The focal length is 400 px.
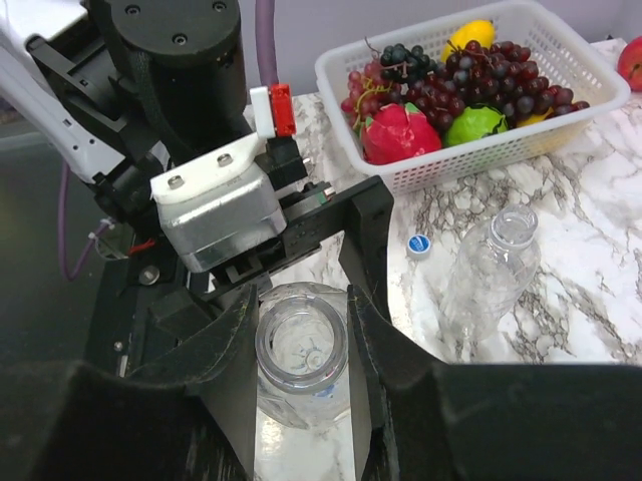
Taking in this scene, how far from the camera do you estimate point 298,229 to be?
20.7 cm

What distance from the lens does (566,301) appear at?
0.449 meters

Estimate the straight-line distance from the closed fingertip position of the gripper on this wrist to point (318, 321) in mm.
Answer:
16

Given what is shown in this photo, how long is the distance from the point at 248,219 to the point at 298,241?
0.259 ft

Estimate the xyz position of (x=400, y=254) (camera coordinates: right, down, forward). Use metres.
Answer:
(0.100, 0.015, 0.514)

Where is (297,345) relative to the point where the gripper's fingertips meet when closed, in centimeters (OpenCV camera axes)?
(-0.4, 2.1, 0.6)

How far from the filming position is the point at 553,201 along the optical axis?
1.705 ft

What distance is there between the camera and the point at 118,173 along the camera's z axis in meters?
0.470

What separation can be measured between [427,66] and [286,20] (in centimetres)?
24.8

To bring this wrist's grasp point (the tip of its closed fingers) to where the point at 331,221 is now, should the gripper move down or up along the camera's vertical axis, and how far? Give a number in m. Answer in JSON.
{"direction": "up", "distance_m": 0.031}

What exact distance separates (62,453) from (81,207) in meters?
0.715

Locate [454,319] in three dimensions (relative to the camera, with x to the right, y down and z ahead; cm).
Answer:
(14.5, 8.5, 43.4)

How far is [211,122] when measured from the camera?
0.206 meters

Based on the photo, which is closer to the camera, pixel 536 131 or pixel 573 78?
pixel 536 131

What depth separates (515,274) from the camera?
0.307m

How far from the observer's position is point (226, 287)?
23.5 centimetres

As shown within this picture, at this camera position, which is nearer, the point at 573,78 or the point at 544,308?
the point at 544,308

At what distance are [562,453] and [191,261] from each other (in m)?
0.134

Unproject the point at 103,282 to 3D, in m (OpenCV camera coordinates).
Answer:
(-0.315, 0.057, 0.561)

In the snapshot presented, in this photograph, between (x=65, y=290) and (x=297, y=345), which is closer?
(x=297, y=345)

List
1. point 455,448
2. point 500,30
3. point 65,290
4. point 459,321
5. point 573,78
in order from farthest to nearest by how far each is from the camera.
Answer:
point 500,30 → point 65,290 → point 573,78 → point 459,321 → point 455,448

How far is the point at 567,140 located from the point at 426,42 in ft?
0.832

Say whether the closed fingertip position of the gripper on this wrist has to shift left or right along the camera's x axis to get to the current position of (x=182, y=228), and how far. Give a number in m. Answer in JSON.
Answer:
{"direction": "left", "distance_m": 0.043}

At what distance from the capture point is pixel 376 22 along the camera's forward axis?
2.113ft

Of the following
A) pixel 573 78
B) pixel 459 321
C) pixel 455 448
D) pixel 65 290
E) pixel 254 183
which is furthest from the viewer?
pixel 65 290

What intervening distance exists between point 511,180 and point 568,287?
0.549ft

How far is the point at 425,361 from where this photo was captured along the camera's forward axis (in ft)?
0.255
